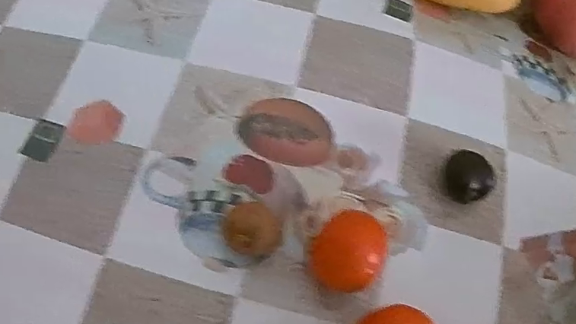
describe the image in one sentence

Several toy-like fruits, including round orange ones and a small dark oval one, sit on a checkered tablecloth printed with a cup and starfish, with more fruit partly visible at the top right.

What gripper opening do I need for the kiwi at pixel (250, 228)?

28mm.

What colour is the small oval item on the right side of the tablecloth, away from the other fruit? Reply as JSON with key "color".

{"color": "black"}

